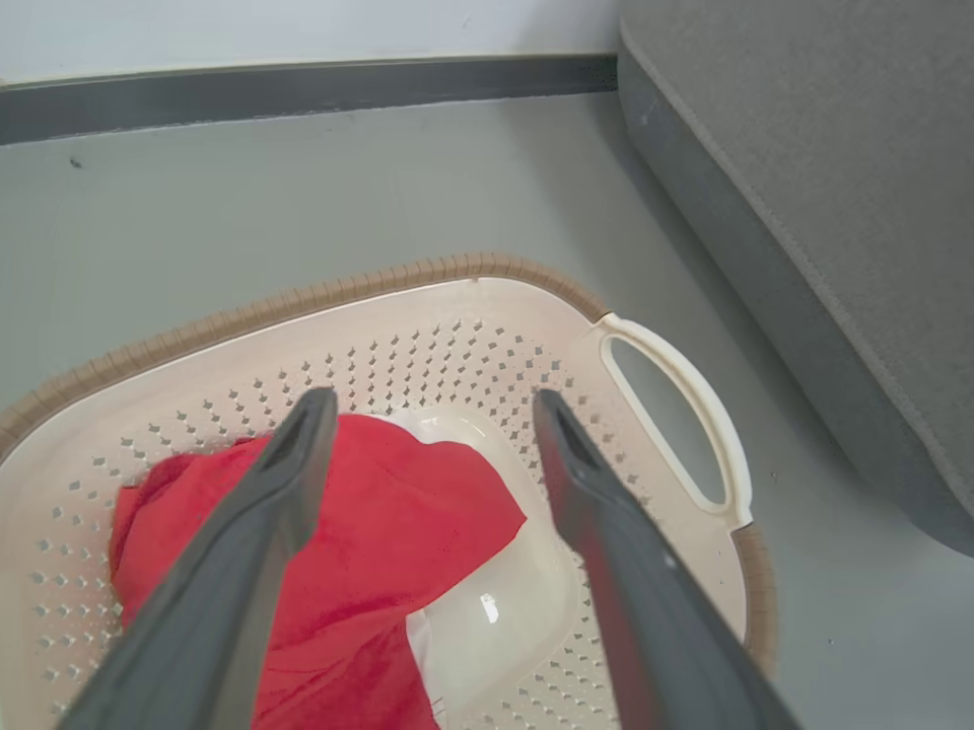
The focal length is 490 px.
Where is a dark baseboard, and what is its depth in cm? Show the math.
Location: (185, 96)
Opposite edges: (192, 70), (197, 123)
Apparent span = √((197 - 192)² + (123 - 70)²) = 53 px
Actual span ≈ 4.3 cm
Distance = focal length × actual span / apparent span = 490 × 4.3 / 53 = 39.8 cm
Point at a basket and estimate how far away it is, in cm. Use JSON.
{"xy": [266, 305], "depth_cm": 21.3}
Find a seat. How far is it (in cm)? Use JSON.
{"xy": [895, 204], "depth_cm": 28.5}
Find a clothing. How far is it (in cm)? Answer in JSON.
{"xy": [388, 528], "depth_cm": 27.4}
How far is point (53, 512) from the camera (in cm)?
20.2
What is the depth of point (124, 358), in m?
0.191
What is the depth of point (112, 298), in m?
0.355
